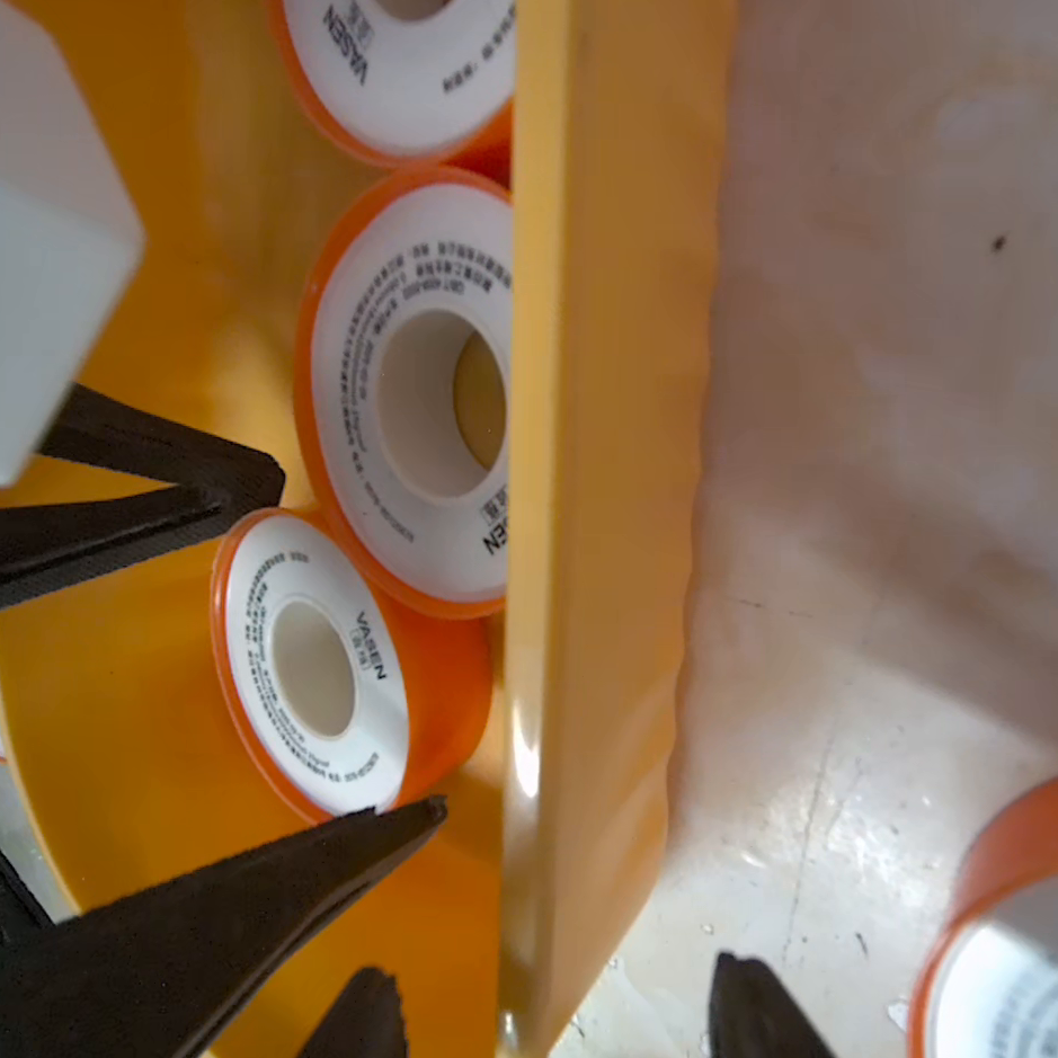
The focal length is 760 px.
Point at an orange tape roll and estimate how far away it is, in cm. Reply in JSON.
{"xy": [353, 681], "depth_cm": 17.0}
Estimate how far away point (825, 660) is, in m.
0.130
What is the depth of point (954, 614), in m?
0.116
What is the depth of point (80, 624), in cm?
19.3
